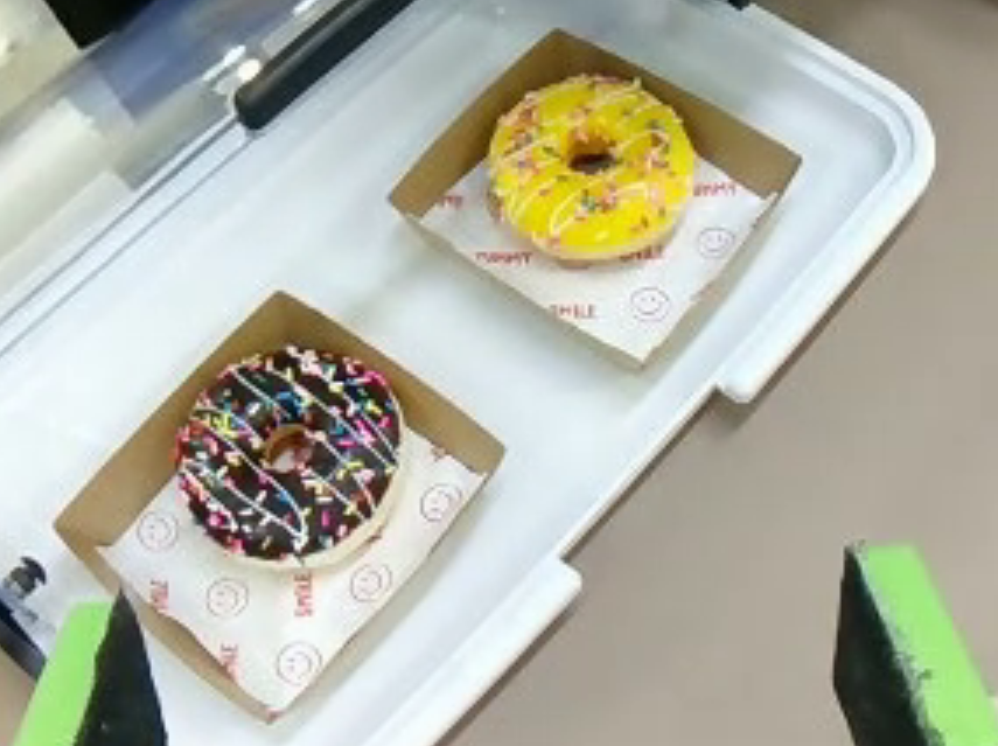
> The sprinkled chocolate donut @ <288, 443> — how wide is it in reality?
Approximately 9.0 centimetres.
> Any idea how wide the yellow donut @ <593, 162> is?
Approximately 9.3 centimetres.
